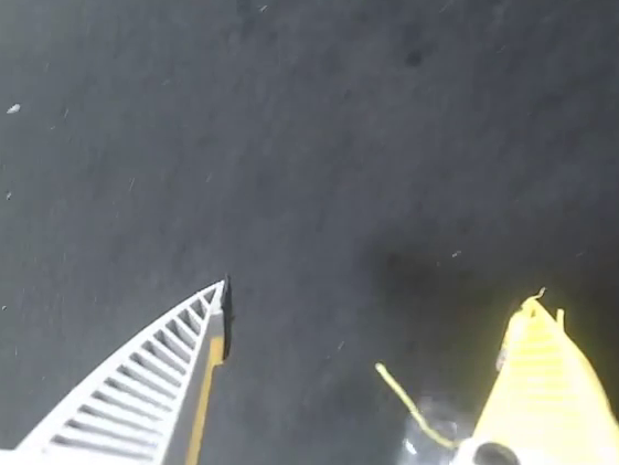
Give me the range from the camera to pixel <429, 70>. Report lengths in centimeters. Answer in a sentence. The z-distance from the camera to pixel <429, 70> is 16.1 cm.
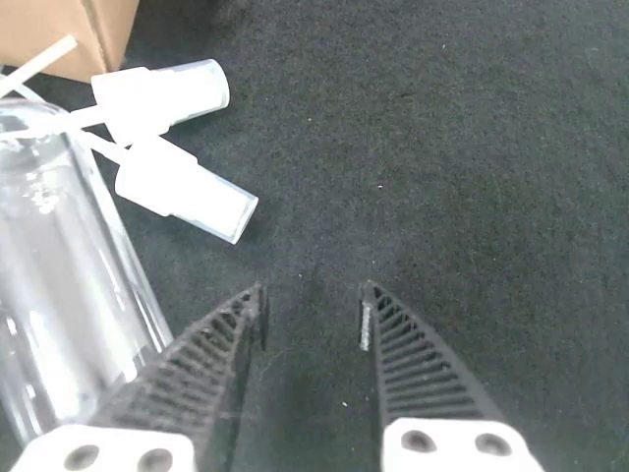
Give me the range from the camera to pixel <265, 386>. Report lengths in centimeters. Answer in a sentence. The z-distance from the camera to pixel <265, 386> is 15.4 cm.
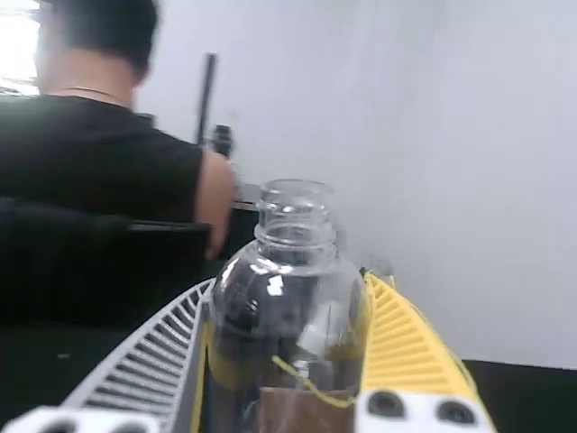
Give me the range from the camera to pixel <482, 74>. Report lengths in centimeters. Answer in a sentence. The z-distance from the camera to pixel <482, 74> is 122.4 cm.
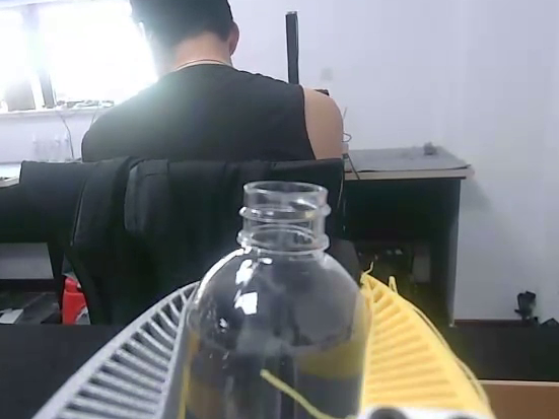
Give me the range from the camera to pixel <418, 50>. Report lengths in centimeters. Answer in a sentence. The z-distance from the camera to pixel <418, 50> is 200.1 cm.
